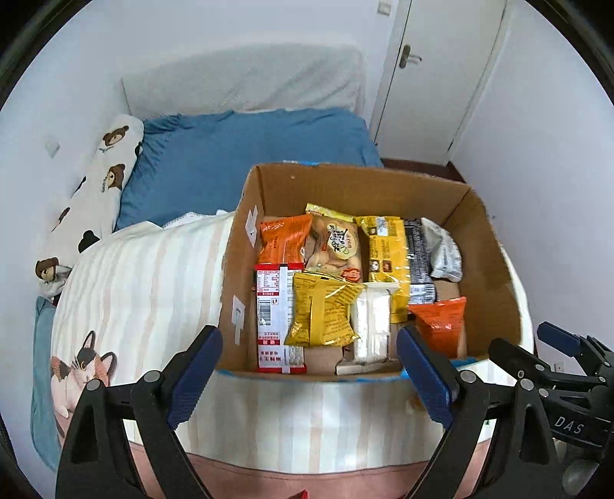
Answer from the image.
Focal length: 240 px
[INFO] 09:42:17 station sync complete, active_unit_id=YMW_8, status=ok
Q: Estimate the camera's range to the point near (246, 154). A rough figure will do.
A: around 95cm
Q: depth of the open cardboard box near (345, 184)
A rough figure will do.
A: around 30cm
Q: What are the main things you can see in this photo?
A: A cardboard box of packaged items, a bed with striped and blue bedding, a white door, and a black gripper.
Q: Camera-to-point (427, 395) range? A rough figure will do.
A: around 8cm
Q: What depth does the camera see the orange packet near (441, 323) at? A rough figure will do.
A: around 25cm
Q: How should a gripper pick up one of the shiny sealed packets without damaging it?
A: Pinch it gently by a sealed edge and lift slowly, so the wrapper doesn't burst and the contents aren't crushed.
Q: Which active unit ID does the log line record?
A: YMW_8
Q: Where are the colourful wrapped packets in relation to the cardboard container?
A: The packets are inside the open cardboard box.
